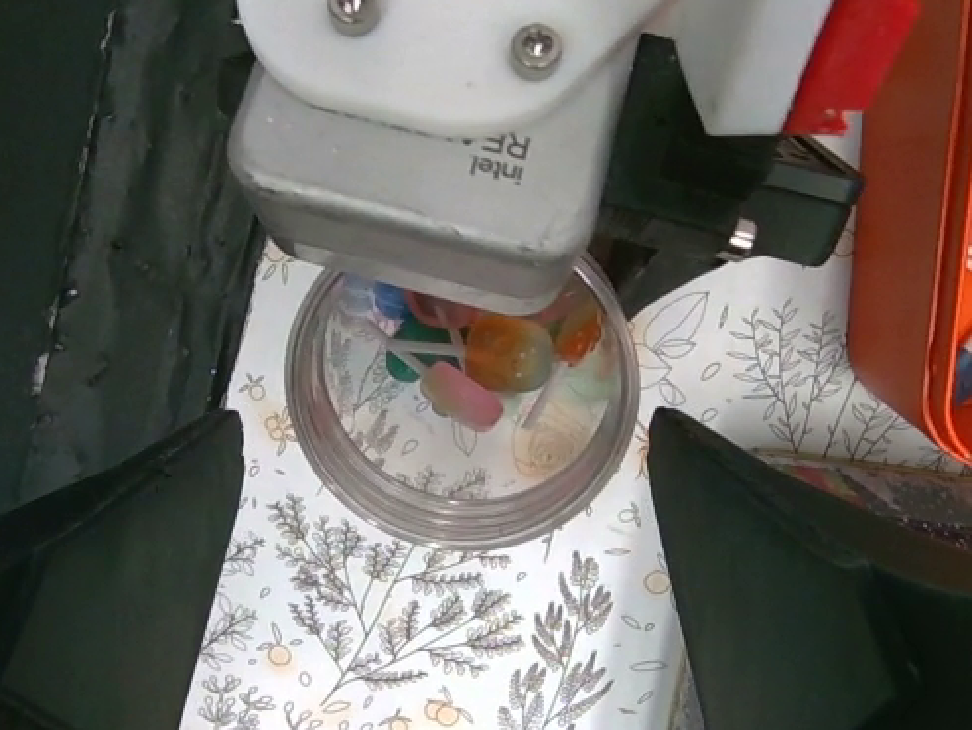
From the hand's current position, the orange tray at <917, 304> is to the right.
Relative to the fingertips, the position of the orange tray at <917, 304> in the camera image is higher.
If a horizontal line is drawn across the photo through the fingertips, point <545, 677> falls below it.
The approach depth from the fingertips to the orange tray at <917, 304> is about 0.05 m.
